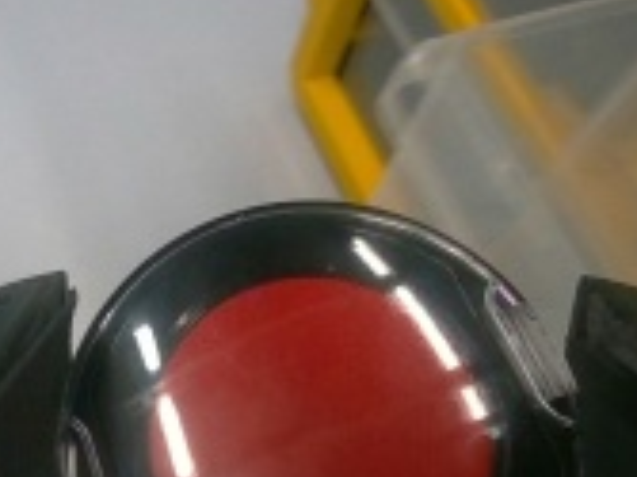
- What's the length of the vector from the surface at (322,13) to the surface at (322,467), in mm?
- Roughly 301 millimetres in a straight line.
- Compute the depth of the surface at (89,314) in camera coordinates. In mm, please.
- 322 millimetres, roughly.
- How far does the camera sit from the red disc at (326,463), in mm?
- Depth: 80 millimetres.
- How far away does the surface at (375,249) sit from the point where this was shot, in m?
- Looks like 0.093 metres.
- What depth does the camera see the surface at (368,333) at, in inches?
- Close to 3.5 inches.
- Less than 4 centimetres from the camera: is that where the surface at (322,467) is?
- Nope.
